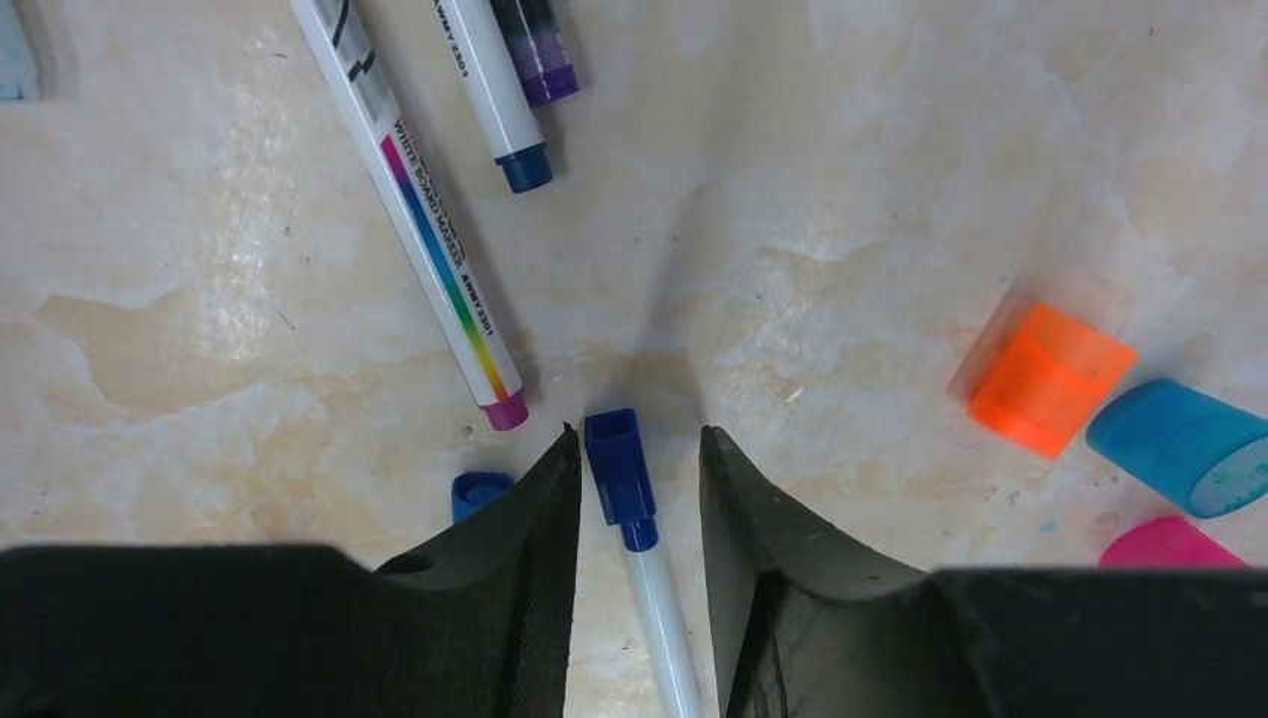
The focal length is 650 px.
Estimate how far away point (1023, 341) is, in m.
0.15
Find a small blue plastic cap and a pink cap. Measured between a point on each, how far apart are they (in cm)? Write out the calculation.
Small blue plastic cap: pixel (613, 448), depth ≈ 14.4 cm
Pink cap: pixel (509, 412), depth ≈ 14.0 cm
Gap in the image plane ≈ 2.4 cm
Depth gap = 14.4 - 14.0 = 0.4 cm
Total distance = sqrt(gap in the image plane^2 + depth gap^2) = sqrt(2.4^2 + 0.4^2) = 2.4 cm
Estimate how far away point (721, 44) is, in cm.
12.6
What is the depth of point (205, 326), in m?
0.14
